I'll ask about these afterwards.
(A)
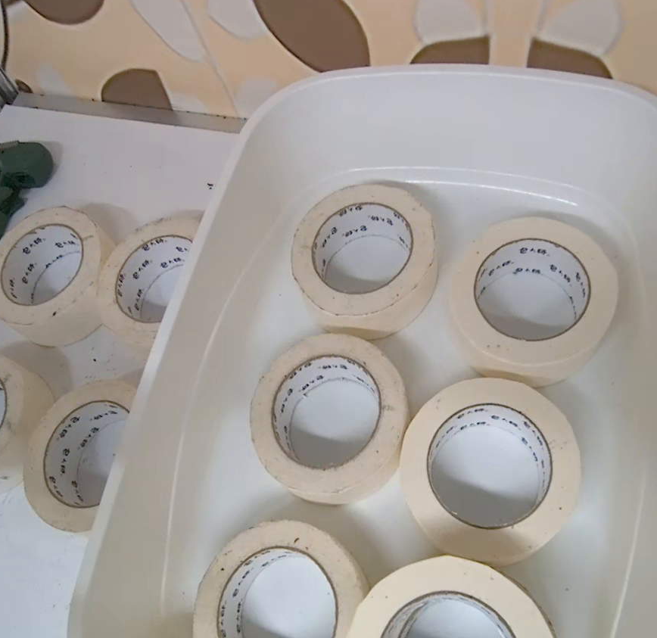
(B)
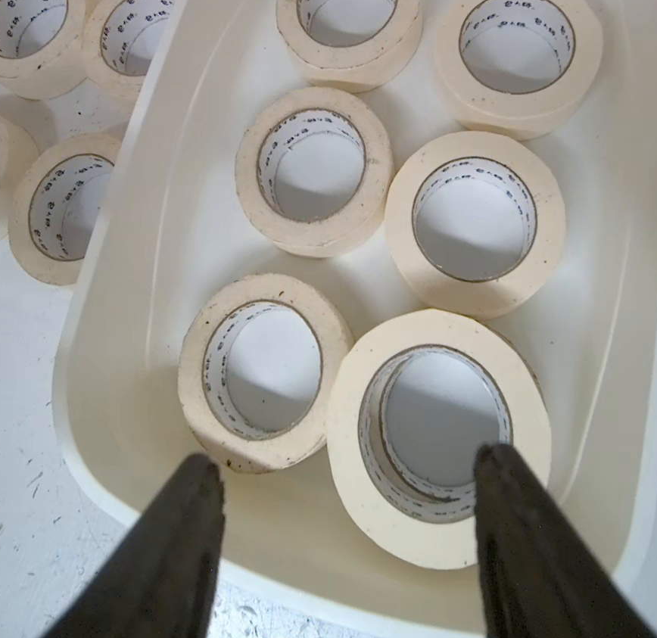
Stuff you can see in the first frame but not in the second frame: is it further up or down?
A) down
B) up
B)
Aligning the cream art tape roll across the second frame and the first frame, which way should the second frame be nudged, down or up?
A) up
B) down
B)
